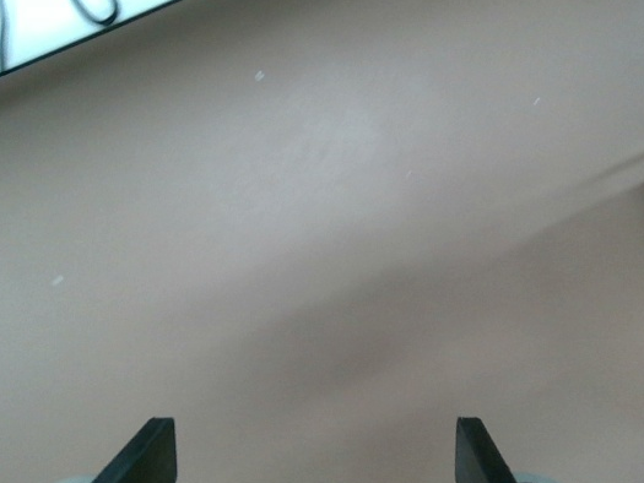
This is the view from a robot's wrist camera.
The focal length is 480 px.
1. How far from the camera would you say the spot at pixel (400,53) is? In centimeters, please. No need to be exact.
50cm
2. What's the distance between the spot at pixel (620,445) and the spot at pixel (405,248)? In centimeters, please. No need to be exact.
36cm
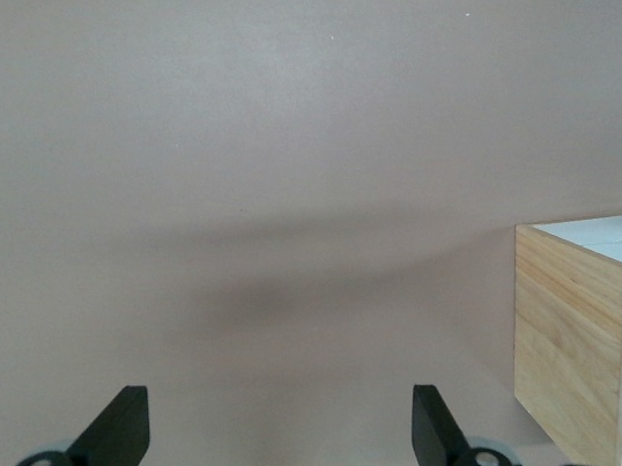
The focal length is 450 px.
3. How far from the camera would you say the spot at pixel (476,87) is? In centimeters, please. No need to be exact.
54cm
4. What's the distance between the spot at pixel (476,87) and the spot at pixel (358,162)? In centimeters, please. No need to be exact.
17cm
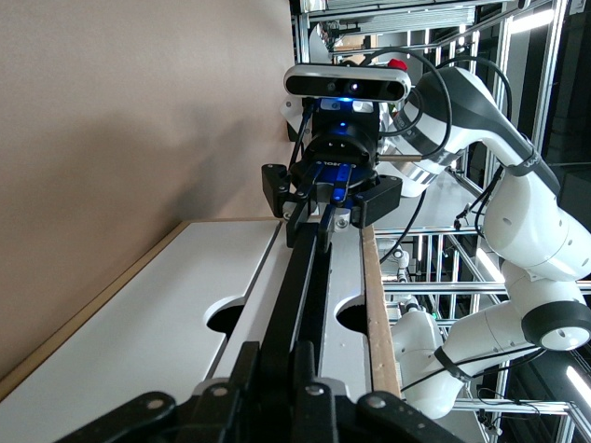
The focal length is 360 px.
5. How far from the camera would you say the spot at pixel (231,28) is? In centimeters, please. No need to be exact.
60cm
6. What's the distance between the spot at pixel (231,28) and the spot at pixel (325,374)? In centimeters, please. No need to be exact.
58cm
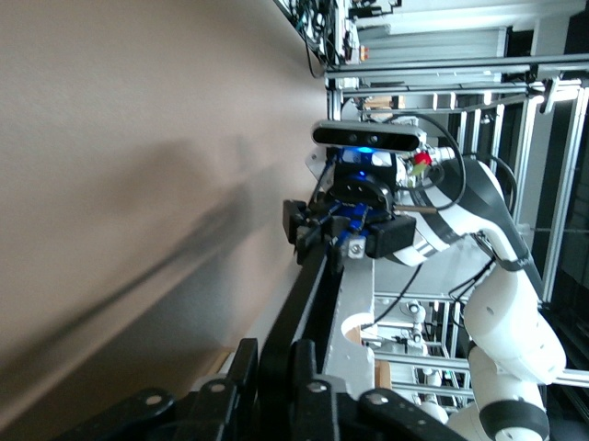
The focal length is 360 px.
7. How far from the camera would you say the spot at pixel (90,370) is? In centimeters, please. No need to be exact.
23cm
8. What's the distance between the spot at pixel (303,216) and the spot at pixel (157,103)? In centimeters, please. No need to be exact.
16cm
